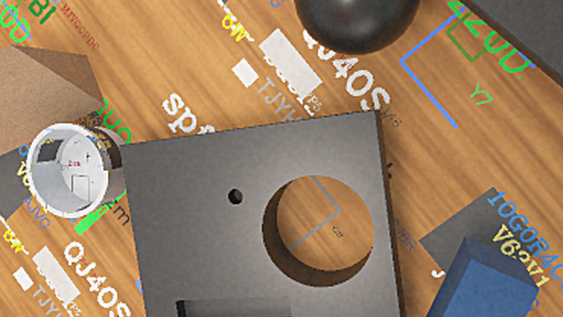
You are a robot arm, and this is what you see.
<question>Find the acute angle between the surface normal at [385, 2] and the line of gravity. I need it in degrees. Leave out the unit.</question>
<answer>38</answer>
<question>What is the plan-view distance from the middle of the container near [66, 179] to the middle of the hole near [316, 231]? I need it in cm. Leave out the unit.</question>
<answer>13.8</answer>
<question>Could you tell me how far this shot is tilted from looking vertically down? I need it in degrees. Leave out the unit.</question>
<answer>16</answer>
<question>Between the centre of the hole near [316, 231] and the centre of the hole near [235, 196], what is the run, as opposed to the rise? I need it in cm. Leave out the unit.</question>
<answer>4.3</answer>
